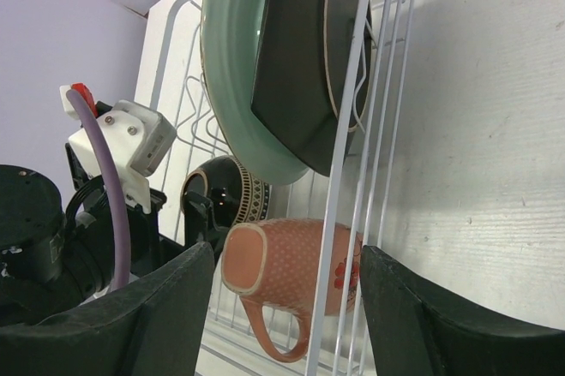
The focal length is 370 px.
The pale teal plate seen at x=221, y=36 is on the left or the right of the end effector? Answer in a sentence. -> The pale teal plate seen at x=221, y=36 is positioned to the gripper's left.
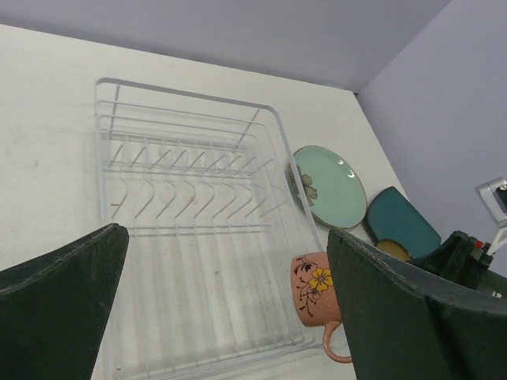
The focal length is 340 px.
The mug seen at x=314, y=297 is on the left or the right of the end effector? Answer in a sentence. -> The mug seen at x=314, y=297 is positioned to the gripper's right.
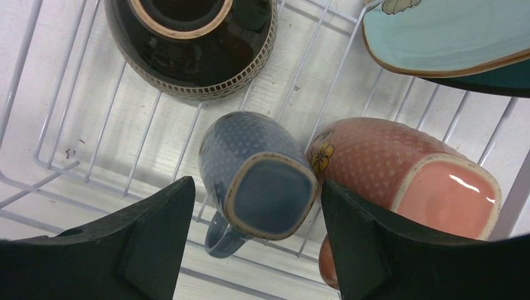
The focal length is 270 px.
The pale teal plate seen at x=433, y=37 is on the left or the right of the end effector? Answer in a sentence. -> The pale teal plate seen at x=433, y=37 is positioned to the gripper's right.
